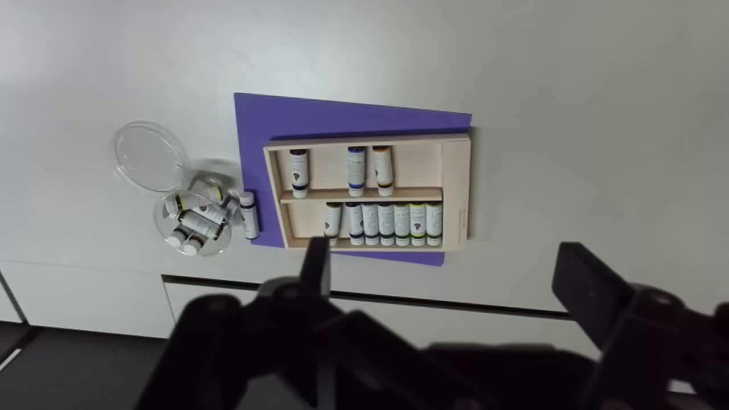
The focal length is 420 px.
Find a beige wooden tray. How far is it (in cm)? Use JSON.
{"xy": [431, 157], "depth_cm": 59.6}
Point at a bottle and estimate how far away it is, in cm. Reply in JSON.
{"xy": [299, 154], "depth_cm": 59.1}
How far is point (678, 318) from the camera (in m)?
0.109
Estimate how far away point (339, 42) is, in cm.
53.3
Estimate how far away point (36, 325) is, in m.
0.888
